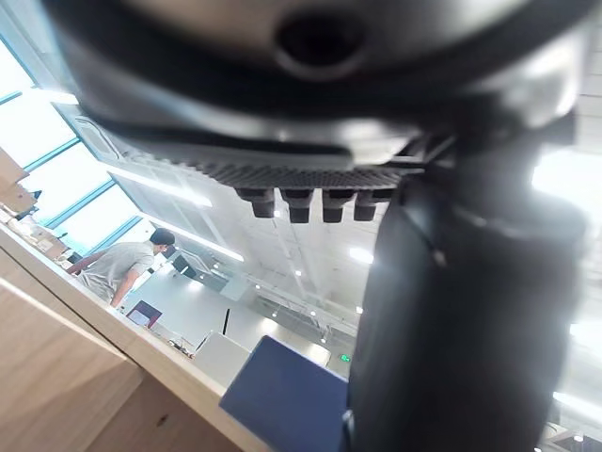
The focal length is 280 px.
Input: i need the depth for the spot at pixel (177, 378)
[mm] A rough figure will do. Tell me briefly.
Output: 229 mm, roughly.
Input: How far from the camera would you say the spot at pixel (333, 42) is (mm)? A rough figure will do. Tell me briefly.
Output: The spot at pixel (333, 42) sits about 40 mm away.
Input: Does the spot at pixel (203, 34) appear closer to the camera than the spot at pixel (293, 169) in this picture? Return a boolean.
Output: True
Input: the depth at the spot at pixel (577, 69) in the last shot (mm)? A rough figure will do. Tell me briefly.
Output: That's 37 mm.
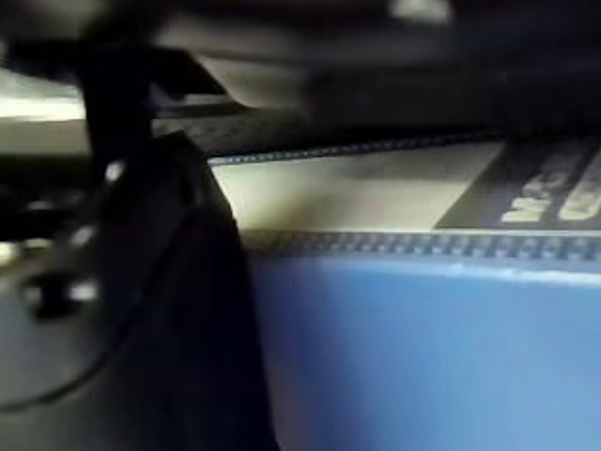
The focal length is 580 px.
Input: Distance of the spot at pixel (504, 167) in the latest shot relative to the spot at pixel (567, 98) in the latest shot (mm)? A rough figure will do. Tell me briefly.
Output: About 12 mm, straight-line.
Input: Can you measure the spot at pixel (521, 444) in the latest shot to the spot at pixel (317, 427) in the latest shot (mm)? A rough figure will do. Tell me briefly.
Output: approx 27 mm
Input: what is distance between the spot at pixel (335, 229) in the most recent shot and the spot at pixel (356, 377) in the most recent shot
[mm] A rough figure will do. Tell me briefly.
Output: roughly 19 mm
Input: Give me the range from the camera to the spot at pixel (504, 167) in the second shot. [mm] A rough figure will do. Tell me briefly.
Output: That's 74 mm.
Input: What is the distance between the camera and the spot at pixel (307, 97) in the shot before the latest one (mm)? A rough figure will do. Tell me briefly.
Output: Close to 46 mm.
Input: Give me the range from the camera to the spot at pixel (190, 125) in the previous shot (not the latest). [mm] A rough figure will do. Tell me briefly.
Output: 51 mm, roughly.
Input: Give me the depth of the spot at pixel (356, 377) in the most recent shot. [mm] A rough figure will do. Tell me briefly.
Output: Depth: 70 mm.
